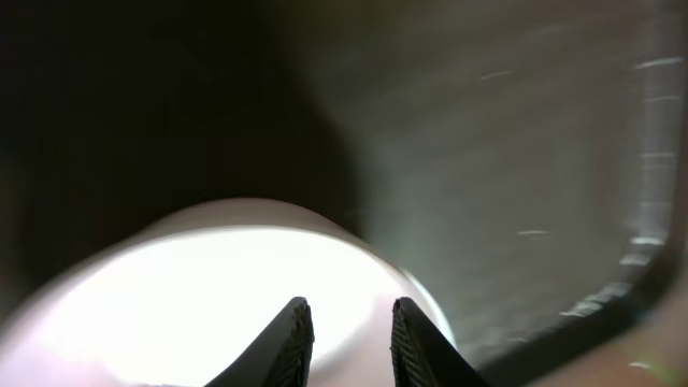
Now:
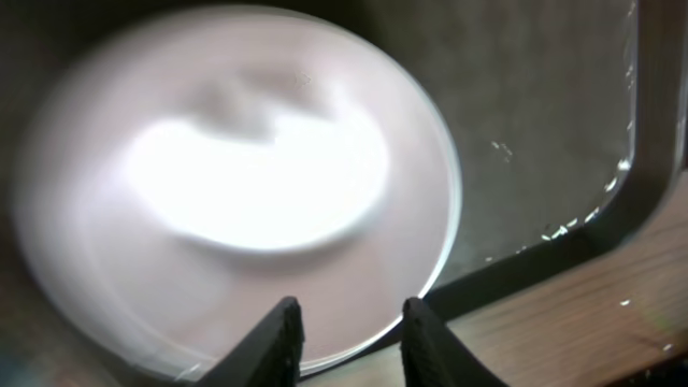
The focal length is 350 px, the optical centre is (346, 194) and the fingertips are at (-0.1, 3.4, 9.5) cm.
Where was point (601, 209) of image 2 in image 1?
[619, 281]
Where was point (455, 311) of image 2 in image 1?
out of view
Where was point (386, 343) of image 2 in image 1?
out of view
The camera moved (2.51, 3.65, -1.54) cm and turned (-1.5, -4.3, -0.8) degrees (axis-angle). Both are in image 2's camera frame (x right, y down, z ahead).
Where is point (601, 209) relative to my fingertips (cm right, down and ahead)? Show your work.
Same point in image 1: (619, 281)
Lens distortion: small
With the camera's turn undone = (619, 281) rotated by (1.5, 4.3, 0.8) degrees = (661, 281)
Disparity in y = 281 − 209 = 72 px
Pixels from centre = 281 − 194 = 87 px
Depth = (focal length × move down − pixels from centre × move ahead) / disparity = (350 × 3.65 − 87 × (-1.54)) / 72 = (1277.5 − (-133.98)) / 72 = 1411.48 / 72 = 19.6 cm
Right of the camera ≈ 14.5 cm
Down from the camera ≈ 0.8 cm
Offset = (right, down, depth) − fingertips = (14.5, 0.8, 19.6) − (-0.1, 3.4, 9.5) = (14.6, -2.6, 10.1) cm
Would the fingertips close on that exact spot? no
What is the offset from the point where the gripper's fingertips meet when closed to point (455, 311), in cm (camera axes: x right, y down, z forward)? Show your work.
Same point in image 1: out of view, so can't triangulate
Depth by eye ≈ 18.6 cm
Right of the camera = (x − centre x) × depth / focal length = (455 − 346) × 18.6 / 350 = 5.8 cm
Down from the camera = (y − centre y) × depth / focal length = (311 − 194) × 18.6 / 350 = 6.2 cm
Offset = (right, down, depth) − fingertips = (5.8, 6.2, 18.6) − (-0.1, 3.4, 9.5) = (5.9, 2.8, 9.1) cm
Would the fingertips close on that exact spot? no
